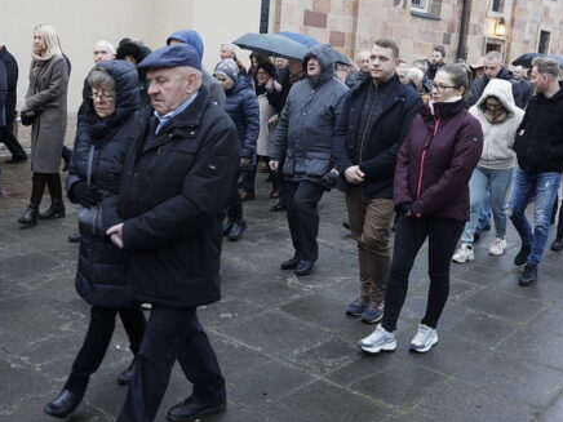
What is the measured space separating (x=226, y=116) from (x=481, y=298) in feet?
11.4

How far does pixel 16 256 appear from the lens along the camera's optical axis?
20.0 feet

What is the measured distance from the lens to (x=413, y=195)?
440 cm

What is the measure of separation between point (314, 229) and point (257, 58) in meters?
3.42

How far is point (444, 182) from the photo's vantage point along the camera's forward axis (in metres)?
4.14

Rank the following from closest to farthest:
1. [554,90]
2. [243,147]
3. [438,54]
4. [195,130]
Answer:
[195,130] → [554,90] → [243,147] → [438,54]

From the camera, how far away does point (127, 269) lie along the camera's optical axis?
10.1ft

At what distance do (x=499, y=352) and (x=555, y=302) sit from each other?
1.41m

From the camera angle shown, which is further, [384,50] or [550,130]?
[550,130]

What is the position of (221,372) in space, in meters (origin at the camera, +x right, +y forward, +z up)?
(-0.33, 3.84, -0.89)

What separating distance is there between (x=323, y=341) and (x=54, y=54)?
4232 millimetres

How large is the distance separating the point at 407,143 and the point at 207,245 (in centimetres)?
195

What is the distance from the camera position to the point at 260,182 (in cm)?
1042

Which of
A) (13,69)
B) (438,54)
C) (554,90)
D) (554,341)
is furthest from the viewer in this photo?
(438,54)

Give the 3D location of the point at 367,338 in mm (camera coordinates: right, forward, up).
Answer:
(557, 4493, -827)

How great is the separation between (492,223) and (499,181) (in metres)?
1.95

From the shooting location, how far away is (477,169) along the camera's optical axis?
21.7 ft

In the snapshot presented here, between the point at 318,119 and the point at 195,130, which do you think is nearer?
the point at 195,130

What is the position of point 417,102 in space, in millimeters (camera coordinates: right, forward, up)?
(954, 4820, 759)

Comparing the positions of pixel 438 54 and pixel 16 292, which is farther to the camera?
pixel 438 54

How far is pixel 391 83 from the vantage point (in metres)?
4.88

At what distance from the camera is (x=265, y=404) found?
3.73 m

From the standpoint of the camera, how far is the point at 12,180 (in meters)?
9.04
